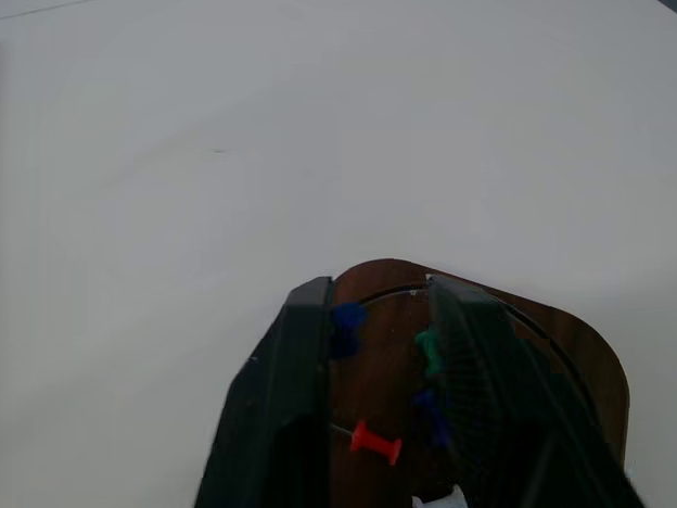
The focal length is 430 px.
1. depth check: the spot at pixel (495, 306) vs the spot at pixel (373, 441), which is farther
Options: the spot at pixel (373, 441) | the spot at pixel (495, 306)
the spot at pixel (373, 441)
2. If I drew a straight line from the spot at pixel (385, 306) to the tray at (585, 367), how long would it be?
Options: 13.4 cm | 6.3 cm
6.3 cm
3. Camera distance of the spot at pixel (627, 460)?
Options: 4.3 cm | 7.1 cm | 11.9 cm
11.9 cm
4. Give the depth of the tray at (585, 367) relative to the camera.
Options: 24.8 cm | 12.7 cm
12.7 cm
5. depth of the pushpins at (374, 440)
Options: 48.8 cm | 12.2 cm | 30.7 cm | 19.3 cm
12.2 cm
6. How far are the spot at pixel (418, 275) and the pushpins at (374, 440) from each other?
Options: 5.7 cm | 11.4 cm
5.7 cm
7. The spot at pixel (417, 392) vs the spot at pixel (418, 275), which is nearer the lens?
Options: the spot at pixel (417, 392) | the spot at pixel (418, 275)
the spot at pixel (417, 392)
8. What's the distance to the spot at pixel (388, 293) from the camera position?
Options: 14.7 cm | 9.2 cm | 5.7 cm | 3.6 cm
14.7 cm
